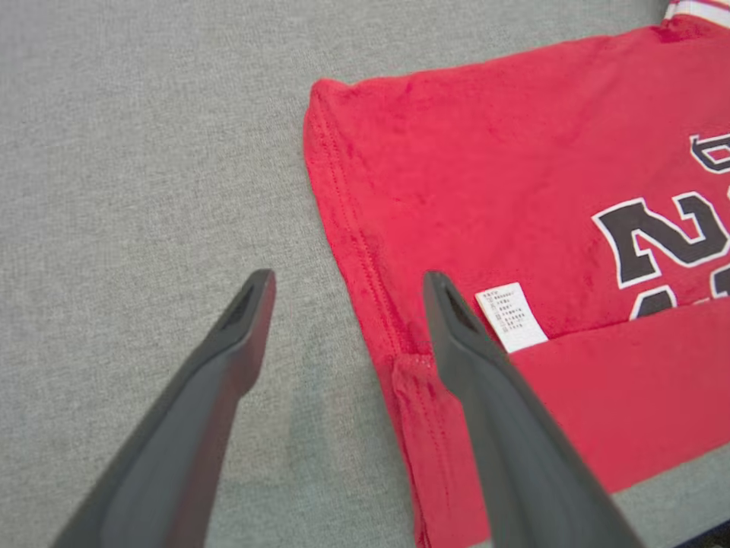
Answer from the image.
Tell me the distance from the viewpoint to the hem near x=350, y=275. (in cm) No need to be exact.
19
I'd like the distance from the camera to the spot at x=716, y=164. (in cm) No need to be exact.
23
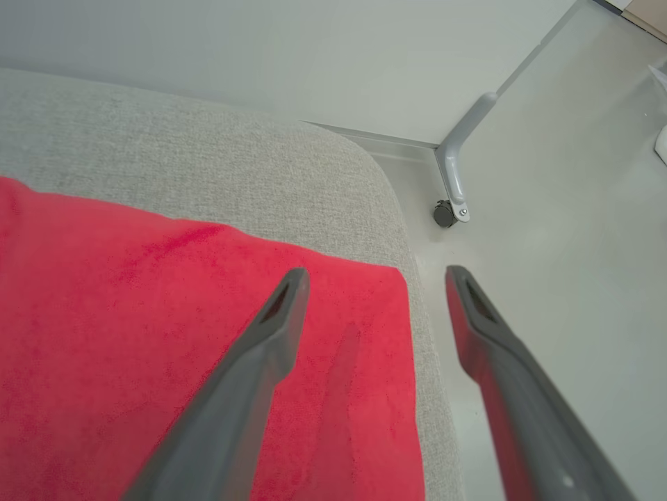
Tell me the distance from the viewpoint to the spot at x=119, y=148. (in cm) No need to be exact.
23
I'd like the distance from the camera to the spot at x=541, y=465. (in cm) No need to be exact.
5
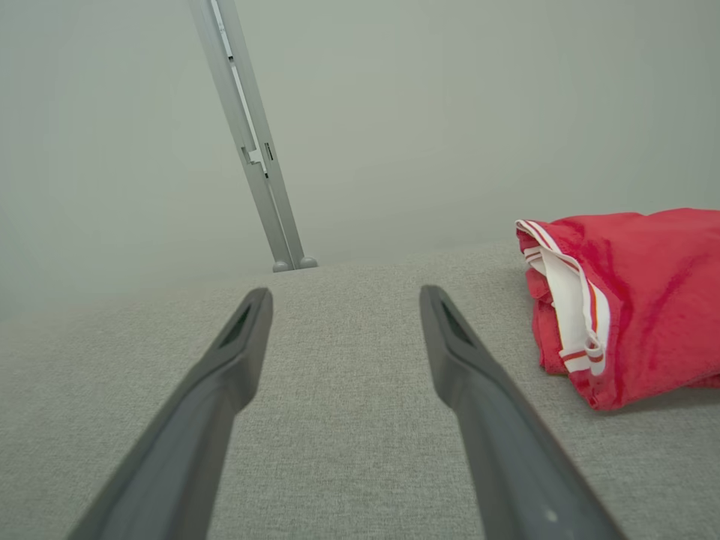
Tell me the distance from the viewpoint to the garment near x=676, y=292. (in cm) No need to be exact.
25
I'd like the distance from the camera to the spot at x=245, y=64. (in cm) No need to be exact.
68
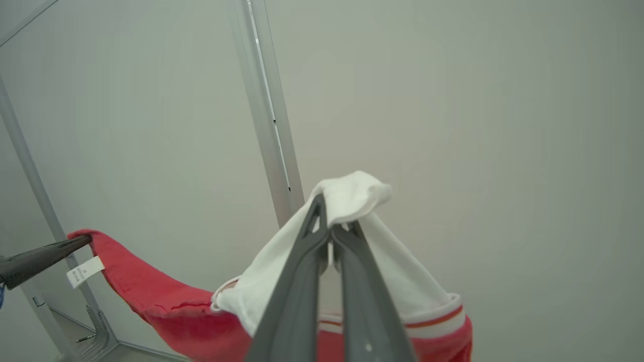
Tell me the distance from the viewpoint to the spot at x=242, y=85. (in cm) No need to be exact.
52
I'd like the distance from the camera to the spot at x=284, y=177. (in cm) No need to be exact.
55
